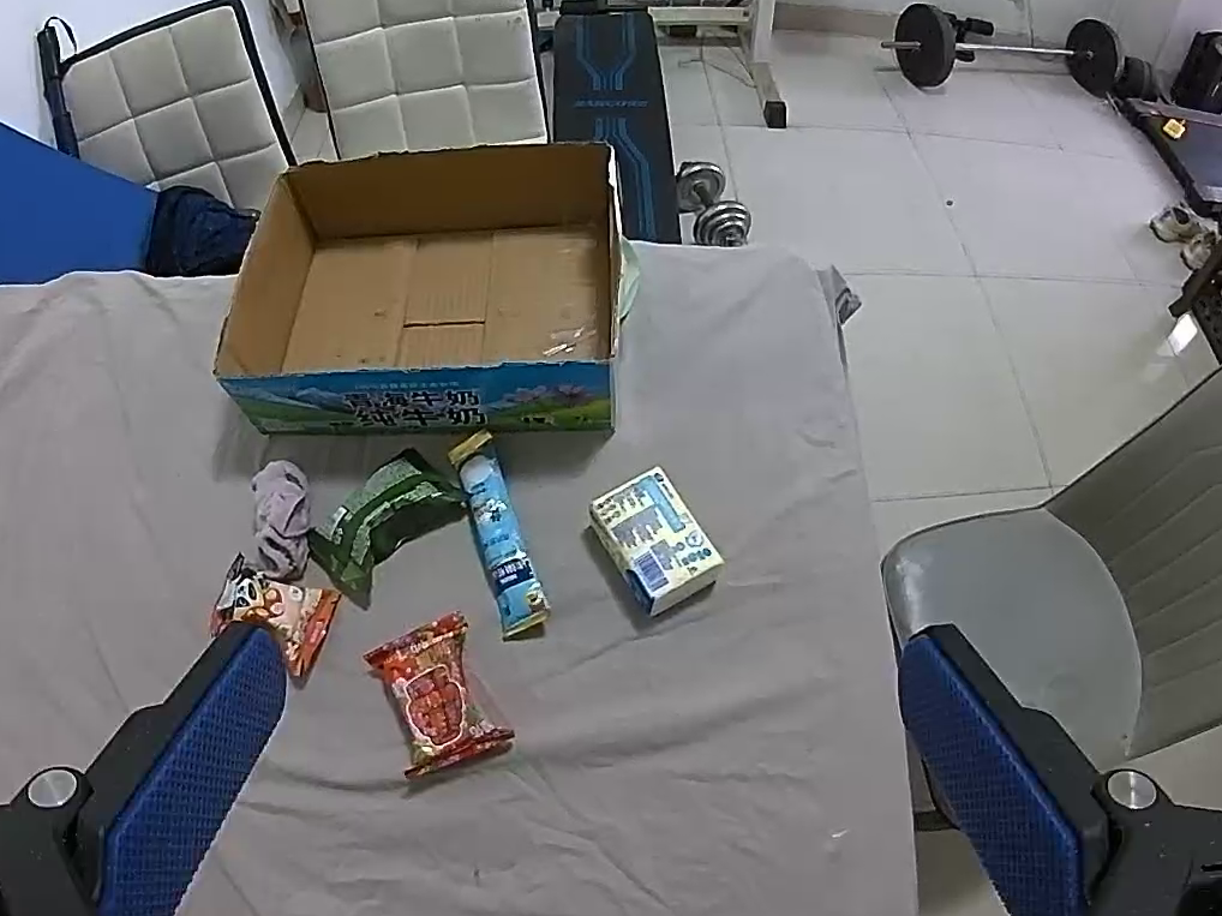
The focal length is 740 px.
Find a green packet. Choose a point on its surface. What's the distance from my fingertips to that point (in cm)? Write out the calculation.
Where the fingertips would meet: pixel (597, 616), depth ≈ 12.9 cm
Green packet: pixel (405, 498), depth ≈ 61.7 cm
Ahead = object depth - fingertip depth = 61.7 - 12.9 = 48.8 cm
Right of the fingertips ≈ -16.0 cm
Down from the fingertips ≈ 3.7 cm
Distance = sqrt(ahead^2 + right^2 + down^2) = sqrt(48.8^2 + (-16.0)^2 + 3.7^2) = 51.5 cm
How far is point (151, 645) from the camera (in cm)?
55.9
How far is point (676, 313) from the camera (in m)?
0.749
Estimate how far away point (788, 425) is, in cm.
67.8
